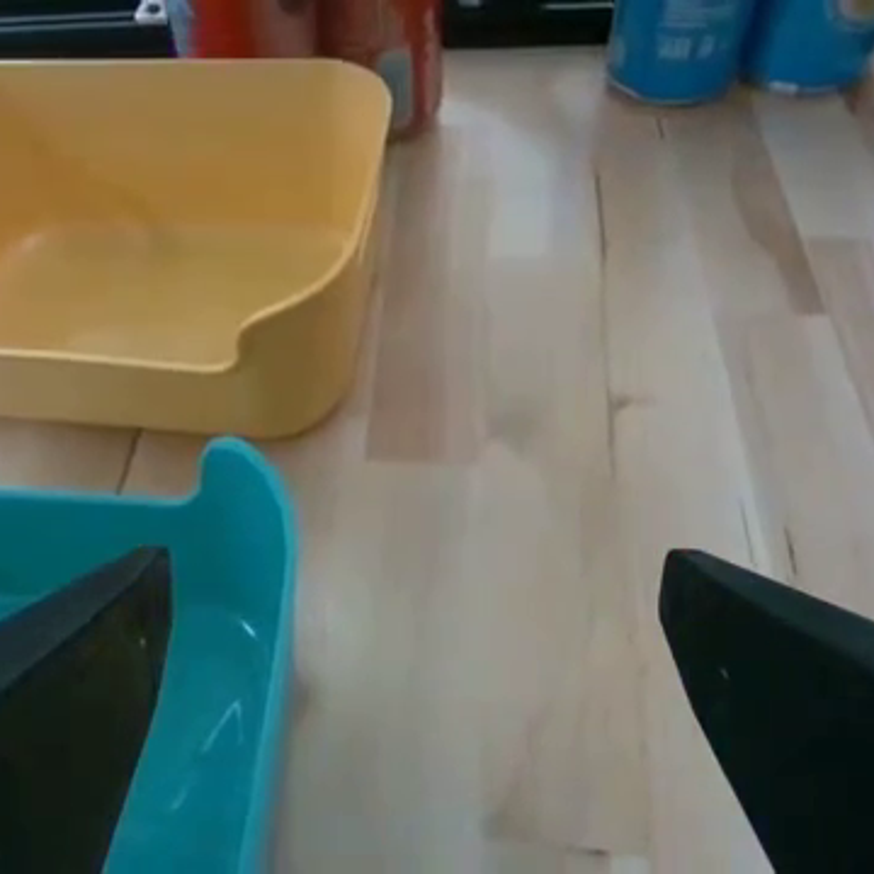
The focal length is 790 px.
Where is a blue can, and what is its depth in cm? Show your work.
Position in the image: (673, 44)
Edge pixels: (608, 52), (739, 52)
Apparent span = 739 - 608 = 131 px
Real span ≈ 6.4 cm
Depth = focal length × real span / apparent span = 790 × 6.4 / 131 = 38.6 cm
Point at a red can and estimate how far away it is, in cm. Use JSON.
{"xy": [399, 47], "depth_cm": 36.8}
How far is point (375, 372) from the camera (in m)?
0.315
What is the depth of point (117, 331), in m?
0.338
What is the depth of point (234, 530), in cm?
21.7
